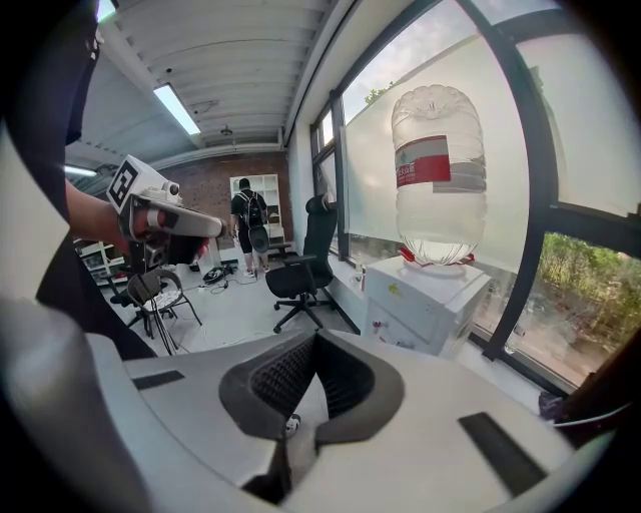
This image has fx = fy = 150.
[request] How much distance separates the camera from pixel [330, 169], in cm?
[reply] 214.7 centimetres, roughly.
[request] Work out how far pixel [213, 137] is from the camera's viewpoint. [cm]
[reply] 232.1 centimetres or so.
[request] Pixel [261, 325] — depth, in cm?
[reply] 134.6 centimetres from the camera.
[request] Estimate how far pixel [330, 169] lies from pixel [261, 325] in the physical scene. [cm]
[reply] roughly 225.9 centimetres
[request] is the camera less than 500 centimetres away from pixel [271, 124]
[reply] Yes.
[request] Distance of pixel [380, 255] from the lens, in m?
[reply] Around 1.430 metres.
